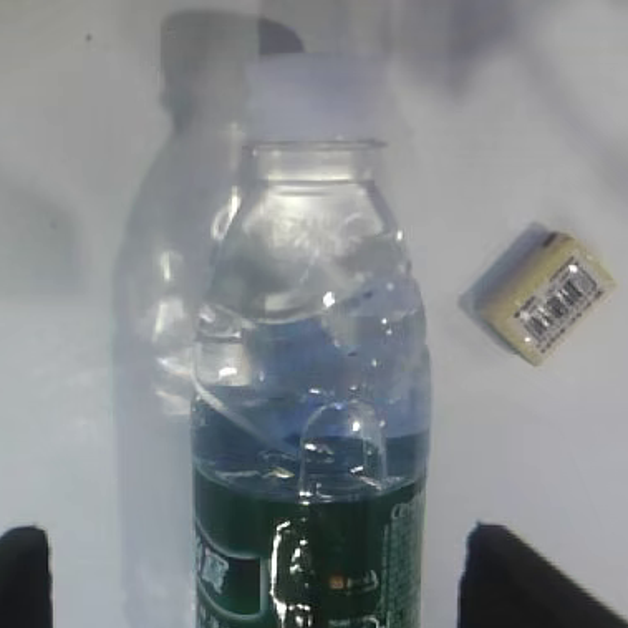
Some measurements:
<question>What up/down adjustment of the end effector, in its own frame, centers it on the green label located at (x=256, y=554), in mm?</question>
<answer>down by 35 millimetres</answer>
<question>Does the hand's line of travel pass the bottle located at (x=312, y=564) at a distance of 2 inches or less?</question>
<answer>yes</answer>
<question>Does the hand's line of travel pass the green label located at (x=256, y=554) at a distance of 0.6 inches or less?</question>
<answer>no</answer>
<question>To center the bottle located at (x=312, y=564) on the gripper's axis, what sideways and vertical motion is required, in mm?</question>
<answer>right by 13 millimetres, down by 36 millimetres</answer>
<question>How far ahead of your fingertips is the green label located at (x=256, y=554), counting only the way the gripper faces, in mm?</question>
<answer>61 millimetres</answer>
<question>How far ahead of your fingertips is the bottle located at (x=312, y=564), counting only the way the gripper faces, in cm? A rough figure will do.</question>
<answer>6 centimetres</answer>
